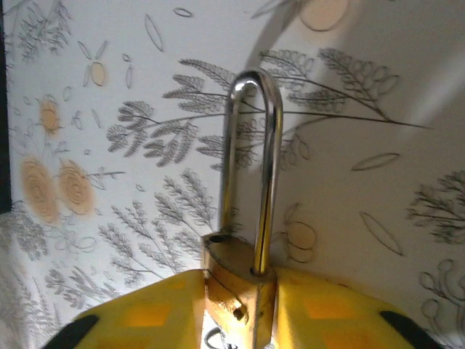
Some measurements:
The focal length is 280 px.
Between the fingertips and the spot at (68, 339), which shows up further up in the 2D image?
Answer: The fingertips.
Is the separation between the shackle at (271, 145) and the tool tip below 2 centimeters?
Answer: no
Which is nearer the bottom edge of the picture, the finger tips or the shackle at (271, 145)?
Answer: The finger tips.
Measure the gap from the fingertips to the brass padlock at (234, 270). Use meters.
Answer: About 0.014 meters.
